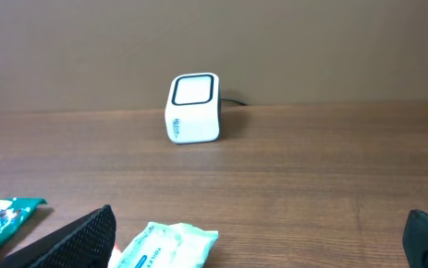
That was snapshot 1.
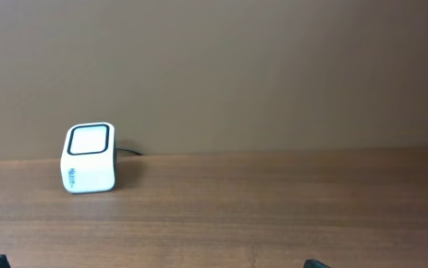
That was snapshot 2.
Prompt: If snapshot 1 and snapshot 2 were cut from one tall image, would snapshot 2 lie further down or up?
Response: Up.

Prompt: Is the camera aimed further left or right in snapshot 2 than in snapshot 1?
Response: Right.

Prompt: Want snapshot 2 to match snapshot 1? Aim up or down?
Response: Down.

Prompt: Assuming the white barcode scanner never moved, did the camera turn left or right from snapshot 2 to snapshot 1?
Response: Left.

